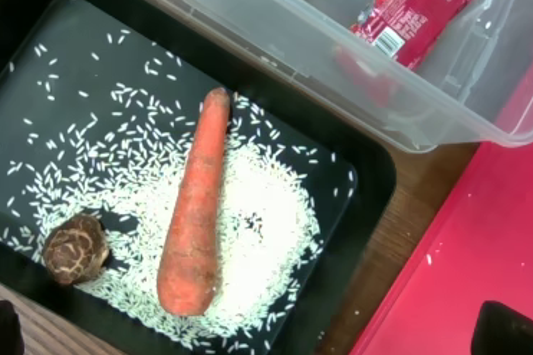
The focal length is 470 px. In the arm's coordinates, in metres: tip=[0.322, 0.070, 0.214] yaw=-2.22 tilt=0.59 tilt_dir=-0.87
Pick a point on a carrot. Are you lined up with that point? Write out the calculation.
Carrot: at (187, 275)
Where the gripper would land: (203, 251)
Error right in the image ≈ -0.010 m
Error up in the image ≈ -0.014 m
Image right, in the arm's axes = (cos(yaw), sin(yaw)) = (cos(-2.22), sin(-2.22)) = (-0.605, -0.797)
Image up, in the arm's axes = (-sin(yaw), cos(yaw)) = (0.797, -0.605)
Move = error right × image right + error up × image up = -0.010 × (-0.605, -0.797) + (-0.014) × (0.797, -0.605) = (-0.005, 0.016) m
Goal = tip + move = (0.322, 0.070) + (-0.005, 0.016) = (0.317, 0.086) m
Distance to move = √((-0.005)² + 0.016²) = 0.017 m
Lined up (within 0.02 m)? 0.017 < 0.02, so yes
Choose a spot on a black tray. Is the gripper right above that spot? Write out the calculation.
Black tray: at (40, 10)
Where the gripper would land: (203, 251)
Error right in the image ≈ -0.110 m
Error up in the image ≈ 0.156 m
Image right, in the arm's axes = (cos(yaw), sin(yaw)) = (cos(-2.22), sin(-2.22)) = (-0.605, -0.797)
Image up, in the arm's axes = (-sin(yaw), cos(yaw)) = (0.797, -0.605)
Move = error right × image right + error up × image up = -0.110 × (-0.605, -0.797) + 0.156 × (0.797, -0.605) = (0.191, -0.007) m
Goal = tip + move = (0.322, 0.070) + (0.191, -0.007) = (0.513, 0.063) m
Distance to move = √(0.191² + (-0.007)²) = 0.191 m
Lined up (within 0.02 m)? 0.191 ≥ 0.02, so no
